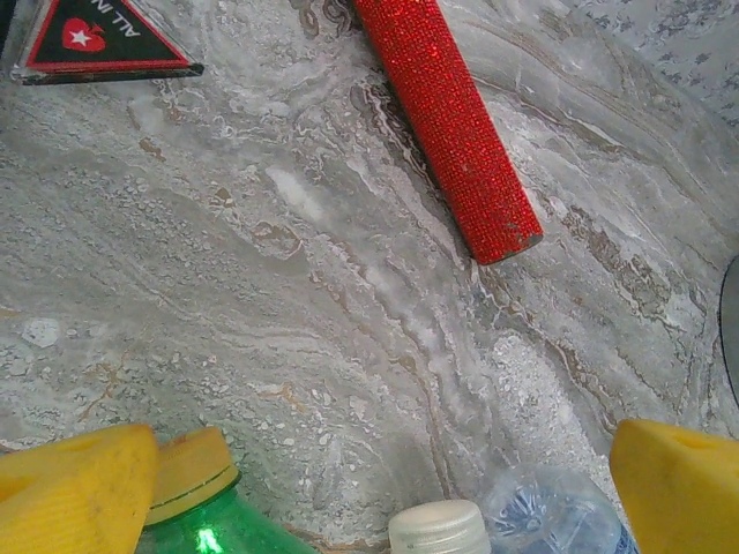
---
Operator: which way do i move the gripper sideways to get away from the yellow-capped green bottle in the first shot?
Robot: Right.
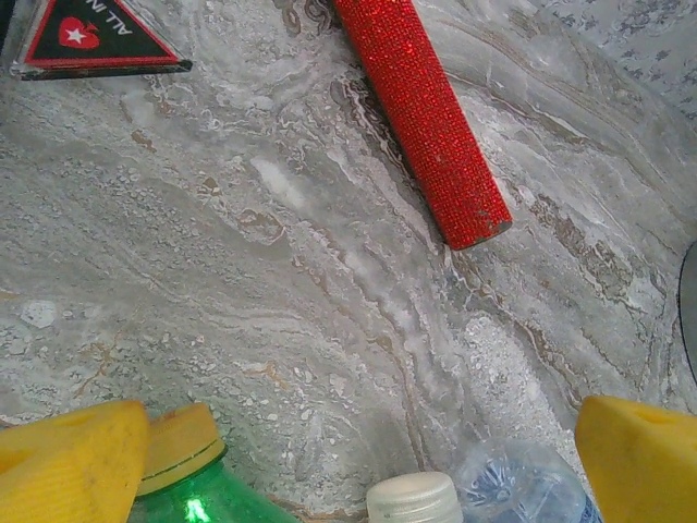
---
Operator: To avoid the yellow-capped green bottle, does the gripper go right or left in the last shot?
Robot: Right.
